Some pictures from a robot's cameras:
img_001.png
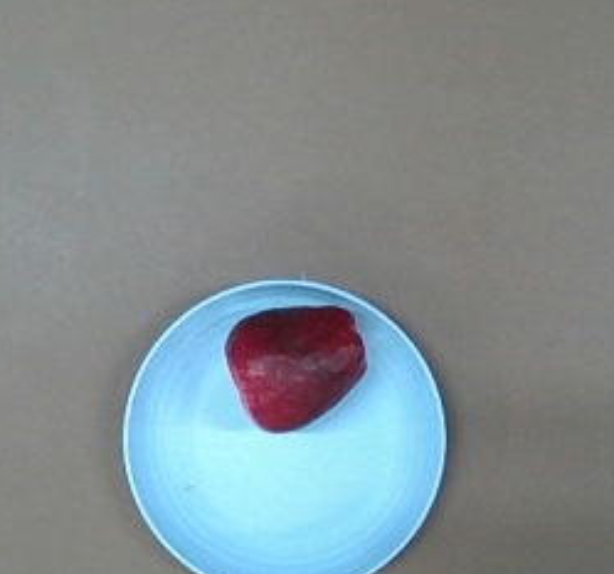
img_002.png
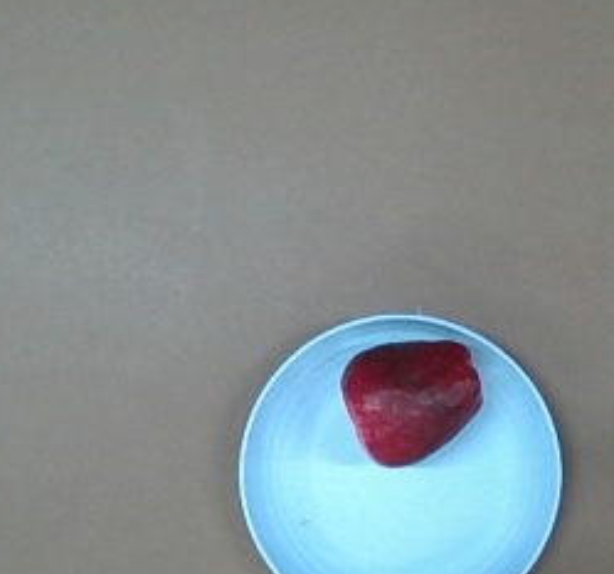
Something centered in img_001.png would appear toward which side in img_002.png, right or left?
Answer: right
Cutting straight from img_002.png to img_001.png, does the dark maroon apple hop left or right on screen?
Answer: left
